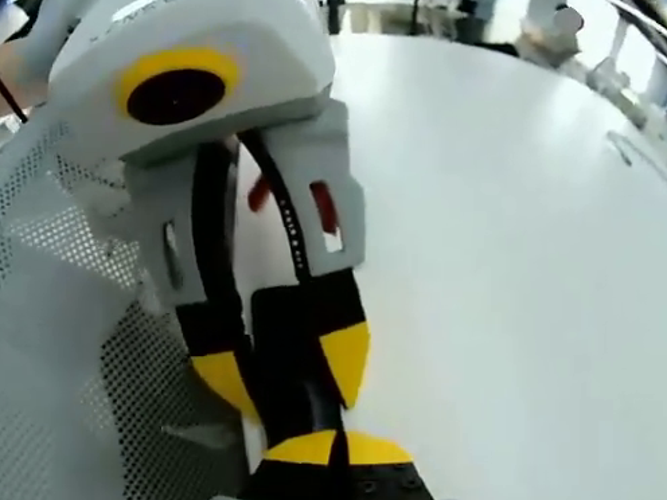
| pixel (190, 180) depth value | 8.8 cm |
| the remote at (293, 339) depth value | 13.2 cm |
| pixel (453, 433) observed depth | 11.4 cm |
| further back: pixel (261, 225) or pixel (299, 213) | pixel (261, 225) |
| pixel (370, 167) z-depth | 22.4 cm |
